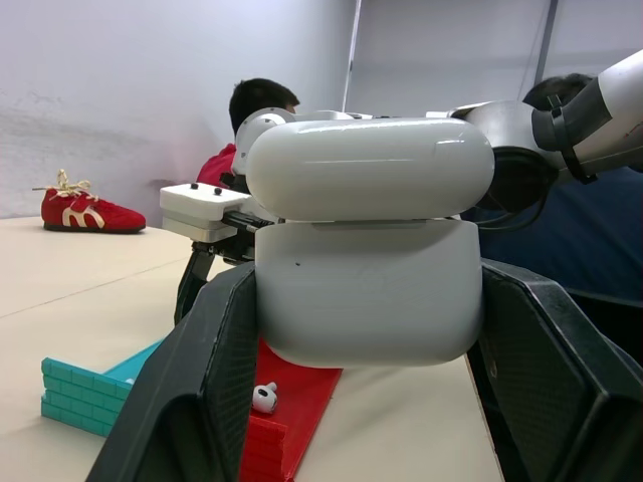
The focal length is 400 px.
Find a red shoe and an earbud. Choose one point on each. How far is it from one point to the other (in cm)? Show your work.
Red shoe: at (70, 210), depth ~ 71.3 cm
Earbud: at (264, 397), depth ~ 24.6 cm
Offset across the image ~ 44.7 cm
Depth offset = 71.3 - 24.6 = 46.7 cm
Straight-line distance = sqrt(offset across the image**2 + depth offset**2) = sqrt(44.7**2 + 46.7**2) = 64.6 cm
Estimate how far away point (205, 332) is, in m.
0.067
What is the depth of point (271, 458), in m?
0.181
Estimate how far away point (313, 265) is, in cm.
8.7
